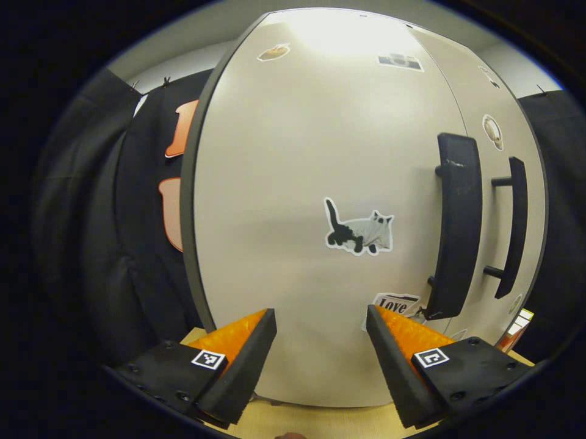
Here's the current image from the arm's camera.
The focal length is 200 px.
camera to the surface at (253, 324) distance pls
Answer: About 121 millimetres.
Compute the depth of the surface at (216, 335) in camera coordinates.
Answer: About 95 millimetres.
Find the depth of the surface at (187, 126).
Answer: It's roughly 628 millimetres from the lens.
So is the surface at (176, 202) further from the camera than 300 millimetres, would you say? Yes or no?
Answer: Yes.
